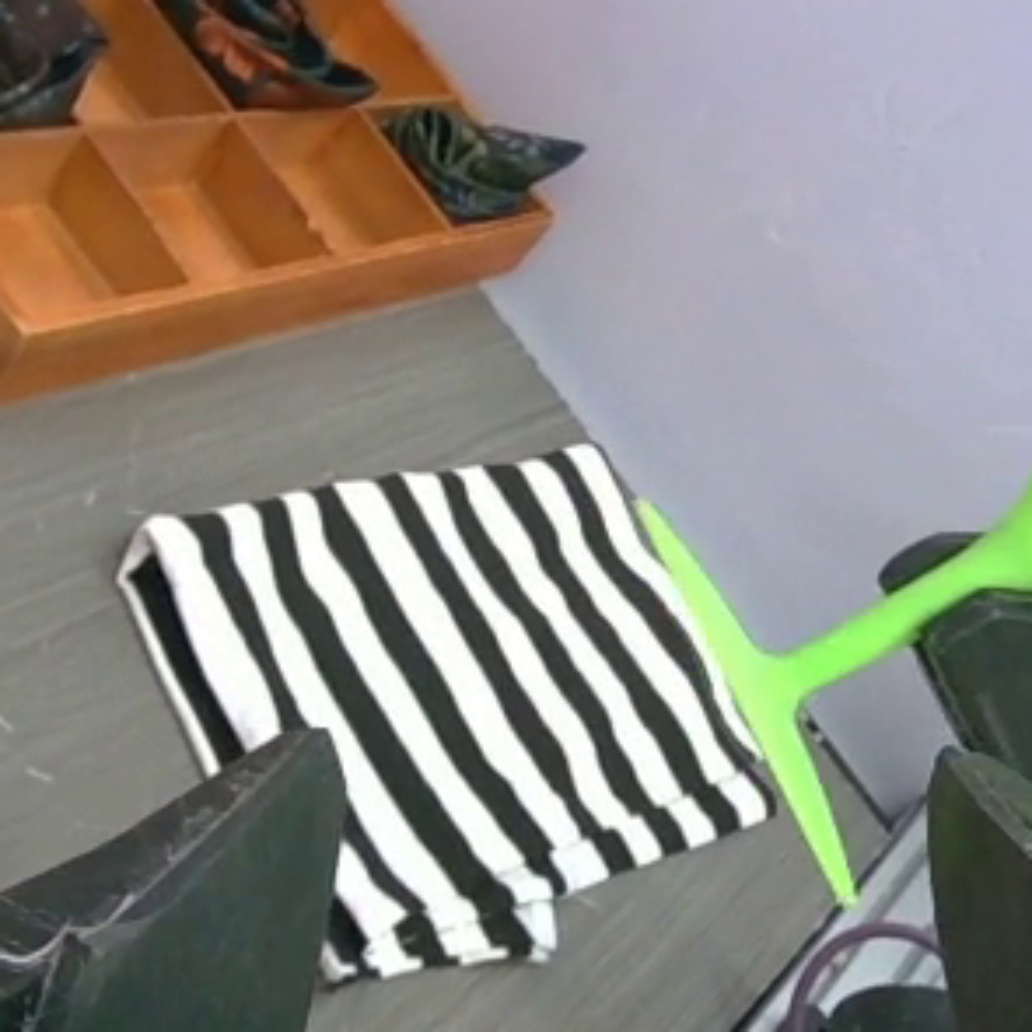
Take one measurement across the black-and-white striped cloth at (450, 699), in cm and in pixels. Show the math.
Real size ≈ 20.4 cm
Edge pixels: (340, 485), (555, 902)
Size in pixels = √((555 − 340)² + (902 − 485)²) = 469 px
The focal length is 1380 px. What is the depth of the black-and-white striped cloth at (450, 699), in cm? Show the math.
Distance from the camera = focal length × real size / size in pixels = 1380 × 20.4 / 469 = 60.0 cm
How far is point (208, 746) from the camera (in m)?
0.50
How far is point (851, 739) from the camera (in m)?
0.82
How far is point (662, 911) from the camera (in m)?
0.61
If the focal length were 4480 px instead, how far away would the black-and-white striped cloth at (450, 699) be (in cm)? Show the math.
Distance from the camera = focal length × real size / size in pixels = 4480 × 20.4 / 469 = 194.9 cm
